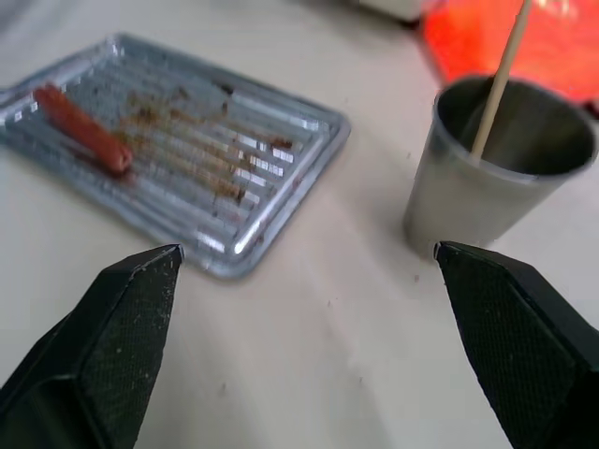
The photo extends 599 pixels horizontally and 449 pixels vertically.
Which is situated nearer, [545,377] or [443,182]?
[545,377]

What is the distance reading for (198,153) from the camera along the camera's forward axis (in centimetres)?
24.2

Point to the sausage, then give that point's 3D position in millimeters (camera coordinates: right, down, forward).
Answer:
(82, 130), at (-134, -60, 233)

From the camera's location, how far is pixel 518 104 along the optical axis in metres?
0.163

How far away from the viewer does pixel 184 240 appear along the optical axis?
0.661 ft

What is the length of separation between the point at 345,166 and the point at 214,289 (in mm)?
114

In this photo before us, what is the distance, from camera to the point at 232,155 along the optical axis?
241 mm

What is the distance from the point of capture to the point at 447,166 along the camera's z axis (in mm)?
153

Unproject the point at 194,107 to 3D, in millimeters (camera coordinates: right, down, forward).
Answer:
(-72, -85, 266)

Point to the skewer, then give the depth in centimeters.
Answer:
(499, 74), 15.4 centimeters

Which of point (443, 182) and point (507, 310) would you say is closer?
point (507, 310)

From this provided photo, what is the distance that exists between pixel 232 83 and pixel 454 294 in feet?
0.782

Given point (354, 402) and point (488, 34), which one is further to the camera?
point (488, 34)

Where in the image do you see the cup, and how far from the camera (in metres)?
(497, 169), 0.135 metres

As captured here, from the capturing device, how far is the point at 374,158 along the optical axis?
0.797 feet

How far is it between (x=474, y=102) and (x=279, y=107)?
139 mm

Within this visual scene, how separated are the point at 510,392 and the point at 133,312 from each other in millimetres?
74

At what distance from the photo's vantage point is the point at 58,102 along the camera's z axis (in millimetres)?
244

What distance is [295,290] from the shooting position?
0.636 feet

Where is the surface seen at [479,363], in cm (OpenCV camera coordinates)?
(4.1, 3.0, 8.1)
